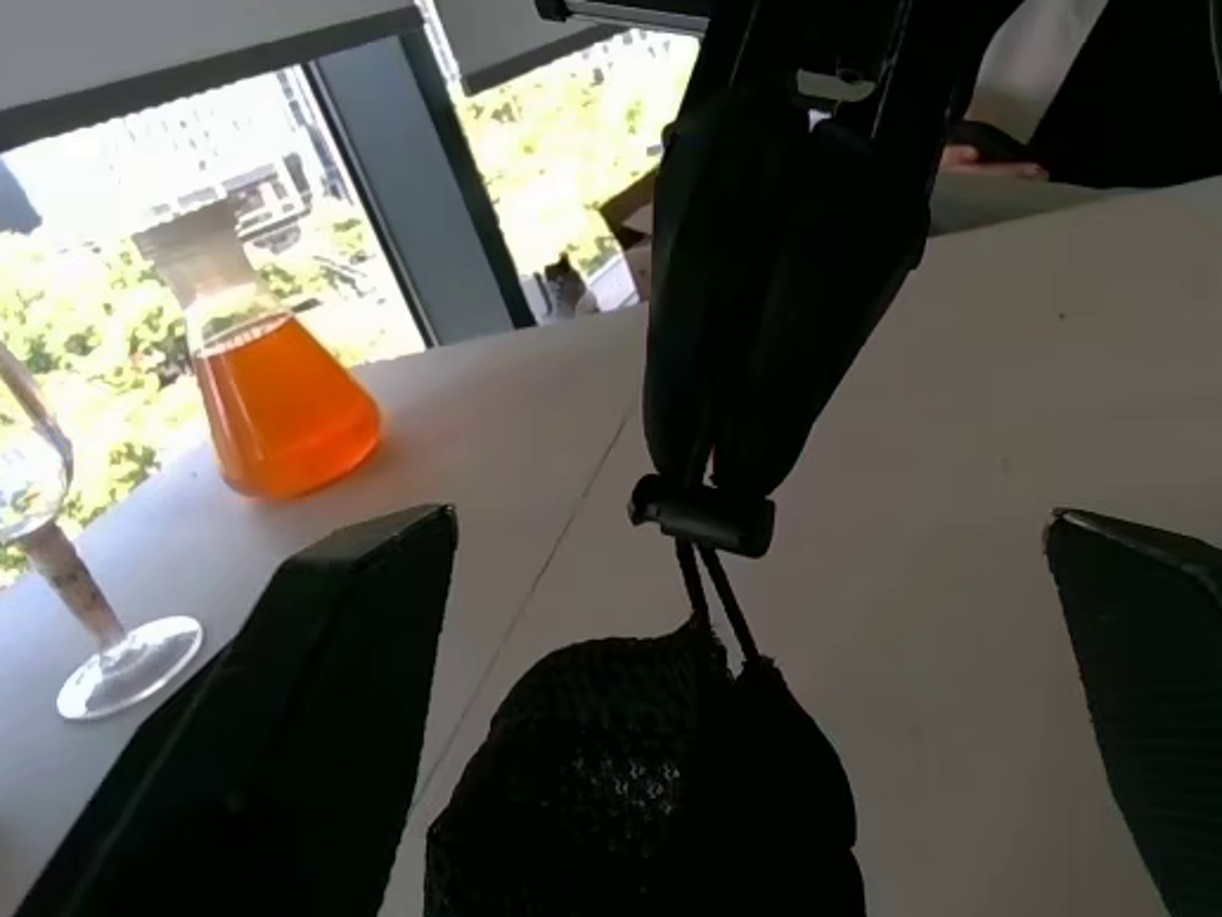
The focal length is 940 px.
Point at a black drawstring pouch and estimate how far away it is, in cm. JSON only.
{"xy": [642, 863], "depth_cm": 8.8}
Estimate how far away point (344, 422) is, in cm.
54.3
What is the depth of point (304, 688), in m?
0.07
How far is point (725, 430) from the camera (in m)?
0.11
